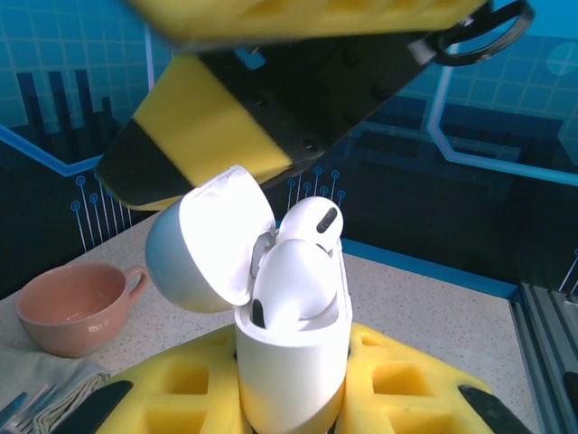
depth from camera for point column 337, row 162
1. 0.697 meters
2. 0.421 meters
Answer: 1
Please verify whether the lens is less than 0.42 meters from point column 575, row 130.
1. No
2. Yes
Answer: 1
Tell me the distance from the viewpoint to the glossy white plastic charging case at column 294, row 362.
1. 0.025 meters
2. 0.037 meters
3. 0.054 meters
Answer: 3
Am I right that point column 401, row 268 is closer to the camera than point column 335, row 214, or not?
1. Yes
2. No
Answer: 2
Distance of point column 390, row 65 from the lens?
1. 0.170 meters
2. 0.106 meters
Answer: 2
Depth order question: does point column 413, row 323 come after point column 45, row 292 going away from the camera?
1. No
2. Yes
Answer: 2
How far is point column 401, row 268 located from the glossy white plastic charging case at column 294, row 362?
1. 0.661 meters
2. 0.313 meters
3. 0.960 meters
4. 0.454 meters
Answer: 1
